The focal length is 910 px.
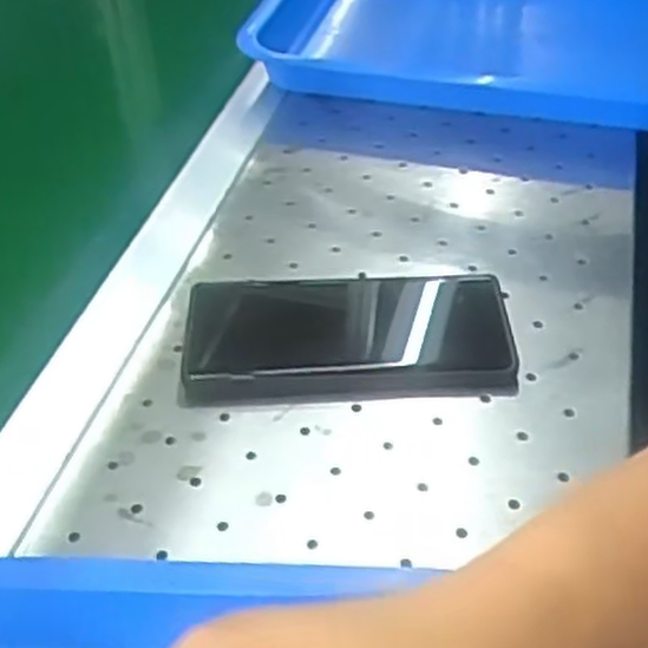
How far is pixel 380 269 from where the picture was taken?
50.6cm

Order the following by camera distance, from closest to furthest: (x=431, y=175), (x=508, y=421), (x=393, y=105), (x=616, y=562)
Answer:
(x=616, y=562), (x=508, y=421), (x=431, y=175), (x=393, y=105)

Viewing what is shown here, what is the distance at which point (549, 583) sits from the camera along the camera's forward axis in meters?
0.22

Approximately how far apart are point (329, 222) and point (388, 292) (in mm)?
82

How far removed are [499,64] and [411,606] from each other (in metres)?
0.64

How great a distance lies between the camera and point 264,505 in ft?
1.28

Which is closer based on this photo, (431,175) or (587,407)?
(587,407)

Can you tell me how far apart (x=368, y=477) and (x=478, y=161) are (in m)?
0.28

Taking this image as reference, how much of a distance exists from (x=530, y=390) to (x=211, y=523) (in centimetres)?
16.4

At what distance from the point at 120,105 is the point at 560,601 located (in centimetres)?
119.1

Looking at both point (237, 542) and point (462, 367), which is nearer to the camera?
point (237, 542)

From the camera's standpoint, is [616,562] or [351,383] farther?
[351,383]

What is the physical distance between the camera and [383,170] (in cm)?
58.8

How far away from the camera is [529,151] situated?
0.60 meters

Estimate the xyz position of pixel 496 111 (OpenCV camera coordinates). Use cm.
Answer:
(11.7, -14.4, 62.1)

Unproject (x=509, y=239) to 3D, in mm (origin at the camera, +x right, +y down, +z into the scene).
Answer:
(106, -49, 522)

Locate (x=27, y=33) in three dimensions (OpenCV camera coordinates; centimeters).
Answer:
(-41.3, -40.5, 128.7)

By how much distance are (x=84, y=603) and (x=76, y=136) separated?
1.20 metres

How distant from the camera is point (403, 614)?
0.20 metres

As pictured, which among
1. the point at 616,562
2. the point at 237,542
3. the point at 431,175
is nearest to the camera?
the point at 616,562

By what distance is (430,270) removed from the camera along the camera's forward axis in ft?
1.64

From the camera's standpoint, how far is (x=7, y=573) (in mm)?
337

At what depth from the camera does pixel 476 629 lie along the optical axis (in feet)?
0.67
